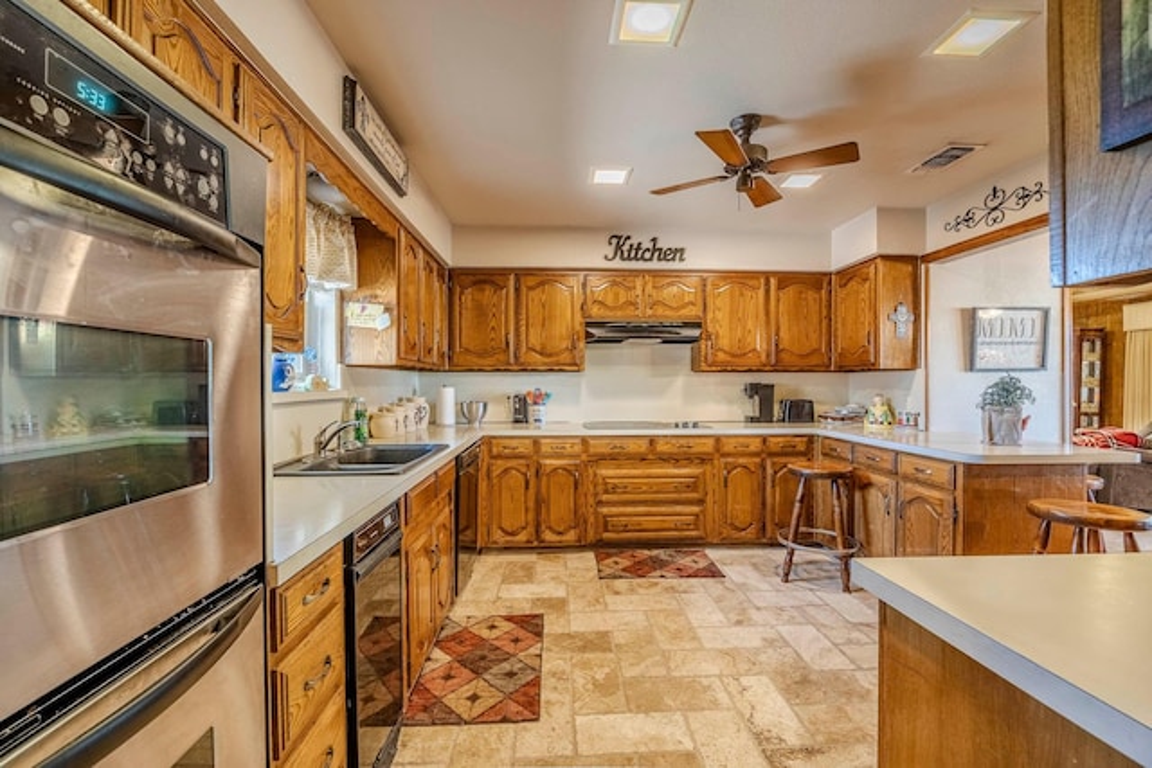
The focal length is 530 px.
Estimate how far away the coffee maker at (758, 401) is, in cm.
455.1
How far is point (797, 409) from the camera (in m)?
4.547
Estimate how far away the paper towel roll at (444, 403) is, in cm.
426.6
